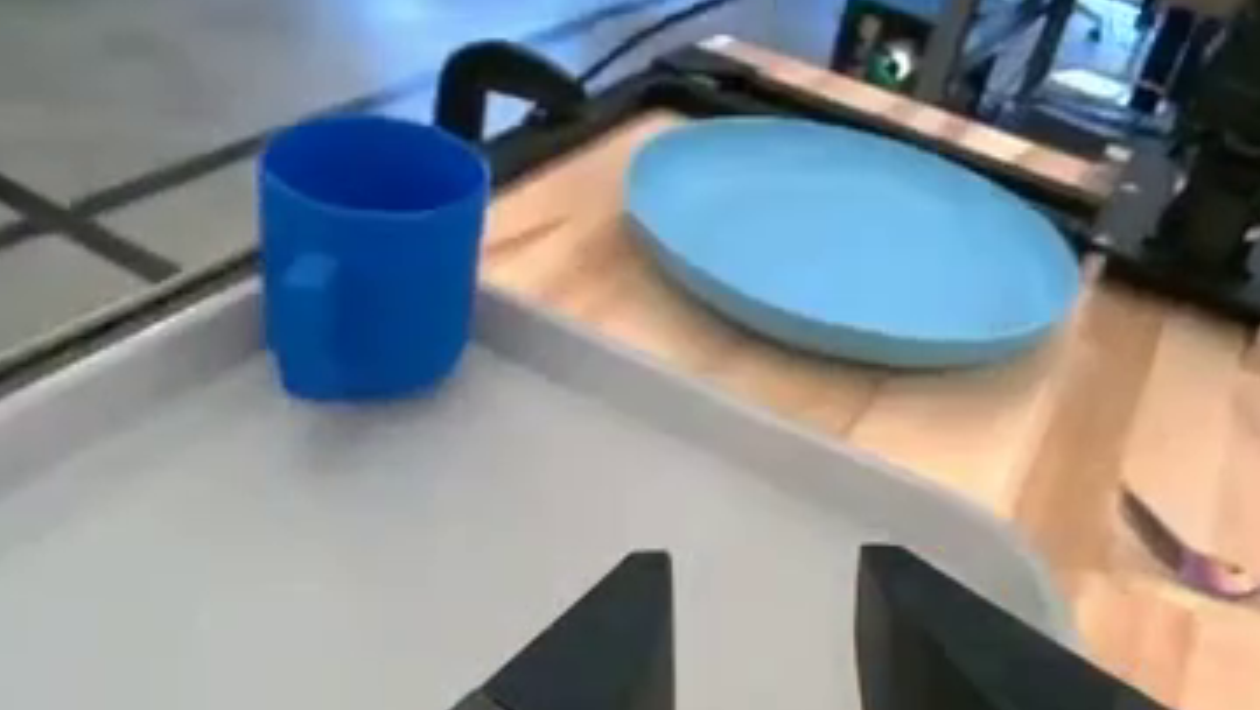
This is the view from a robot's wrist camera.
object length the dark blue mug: 0.117 m
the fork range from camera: 0.483 m
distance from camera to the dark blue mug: 0.477 m
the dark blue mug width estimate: 0.080 m
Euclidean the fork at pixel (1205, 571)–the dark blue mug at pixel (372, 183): 0.391 m
